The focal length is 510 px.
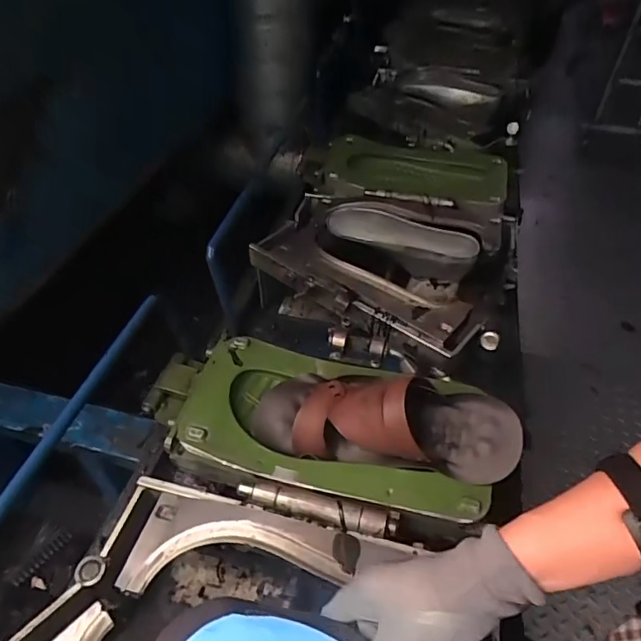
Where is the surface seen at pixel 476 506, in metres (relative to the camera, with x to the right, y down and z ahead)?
(0.156, 0.187, 0.510)

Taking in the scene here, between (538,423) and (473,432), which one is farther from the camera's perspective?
(538,423)

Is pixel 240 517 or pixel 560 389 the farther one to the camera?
pixel 560 389

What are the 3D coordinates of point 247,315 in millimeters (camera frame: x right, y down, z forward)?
(-133, -9, 925)

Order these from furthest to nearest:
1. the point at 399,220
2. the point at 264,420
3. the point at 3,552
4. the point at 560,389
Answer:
1. the point at 560,389
2. the point at 3,552
3. the point at 399,220
4. the point at 264,420

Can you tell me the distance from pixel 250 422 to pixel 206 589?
21.0cm

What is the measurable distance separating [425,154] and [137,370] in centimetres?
119.8

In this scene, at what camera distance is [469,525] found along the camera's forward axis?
508mm

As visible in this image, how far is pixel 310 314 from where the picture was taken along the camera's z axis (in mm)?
947

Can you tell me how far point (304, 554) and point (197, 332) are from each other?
1421mm

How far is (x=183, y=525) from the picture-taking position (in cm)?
51.2

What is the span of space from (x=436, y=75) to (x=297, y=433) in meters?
1.294

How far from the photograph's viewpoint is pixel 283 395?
0.608 m

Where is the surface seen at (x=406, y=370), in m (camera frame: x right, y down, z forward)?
(0.110, 0.063, 0.648)

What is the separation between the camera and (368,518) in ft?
1.635

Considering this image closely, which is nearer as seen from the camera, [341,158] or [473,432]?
[473,432]

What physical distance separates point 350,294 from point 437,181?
0.482 m

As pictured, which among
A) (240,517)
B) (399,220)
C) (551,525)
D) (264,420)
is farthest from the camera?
(399,220)

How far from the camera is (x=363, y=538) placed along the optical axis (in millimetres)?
496

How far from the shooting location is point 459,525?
0.512 metres

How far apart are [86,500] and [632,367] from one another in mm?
1878

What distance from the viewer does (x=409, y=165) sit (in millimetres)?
1084

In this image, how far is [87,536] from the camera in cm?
131.9
